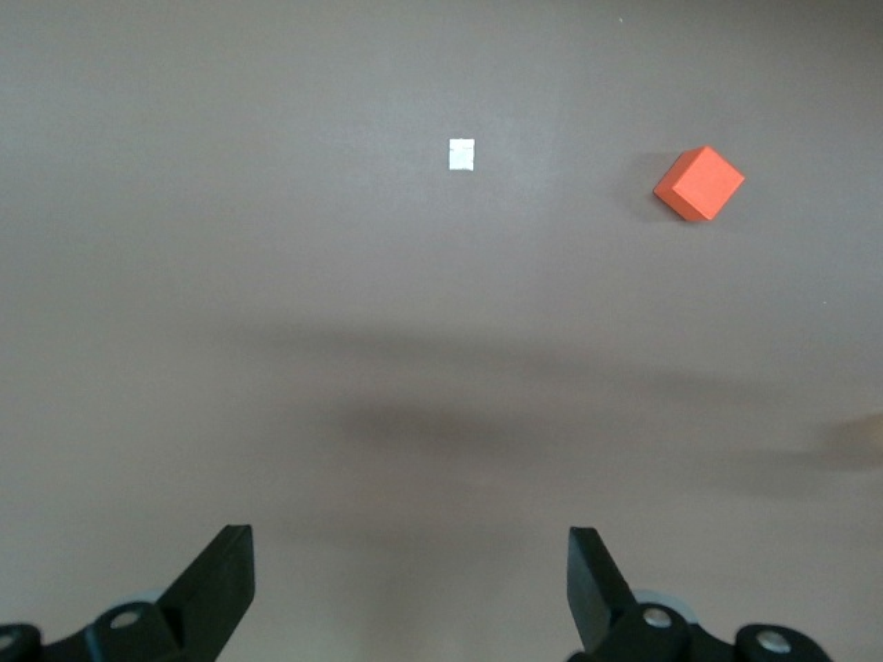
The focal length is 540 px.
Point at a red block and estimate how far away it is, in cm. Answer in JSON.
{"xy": [700, 182], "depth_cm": 48.9}
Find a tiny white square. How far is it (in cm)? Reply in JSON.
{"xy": [461, 157], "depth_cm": 52.7}
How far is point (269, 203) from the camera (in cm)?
53.3
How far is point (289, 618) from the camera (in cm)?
62.8
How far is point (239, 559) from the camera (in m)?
0.141
